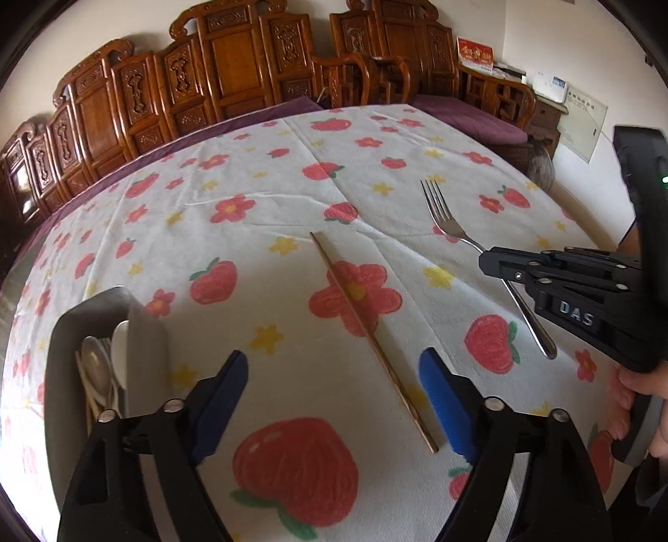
Prompt: Which is the more faraway one, the flowered desk at (x=250, y=175) or the surface at (x=281, y=272)?
Response: That's the flowered desk at (x=250, y=175).

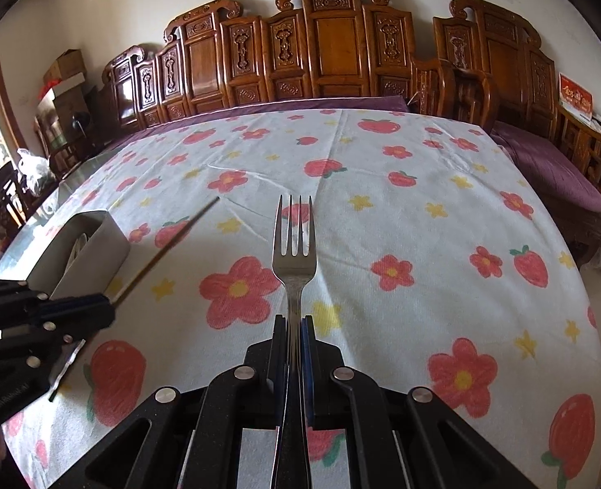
Prompt: Which is the more faraway one, the surface at (x=496, y=167) or the tablecloth at (x=418, y=214)?
Response: That's the surface at (x=496, y=167).

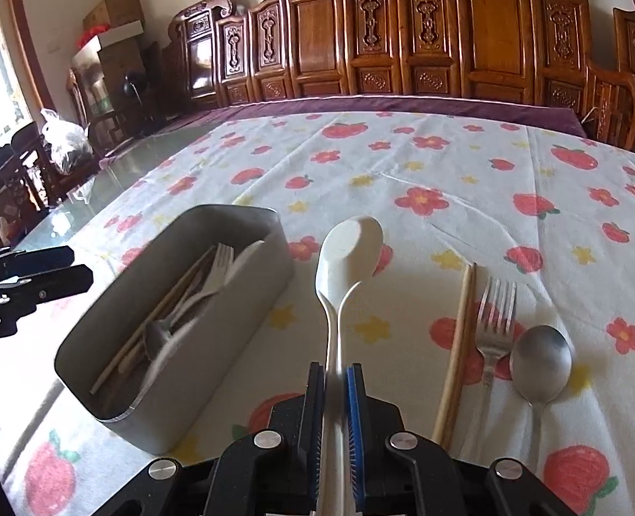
Prompt: Which is the more faraway one, the flowered table at (x=530, y=184) or the grey metal box at (x=227, y=355)?
Response: That's the flowered table.

